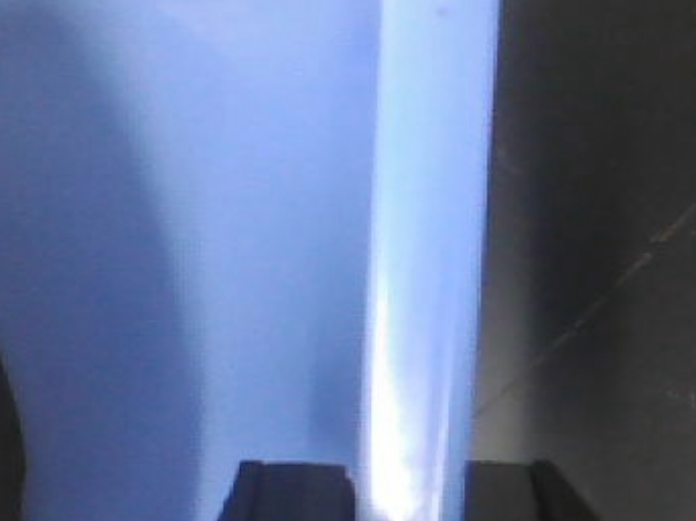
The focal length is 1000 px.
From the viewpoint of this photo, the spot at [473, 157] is 4in away.
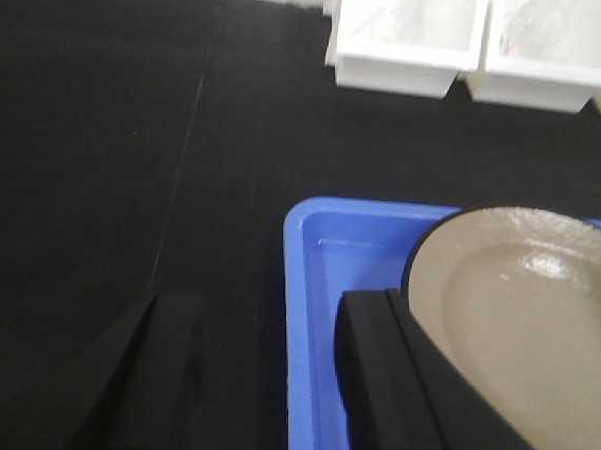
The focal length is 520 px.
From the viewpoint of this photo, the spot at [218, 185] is 19in away.
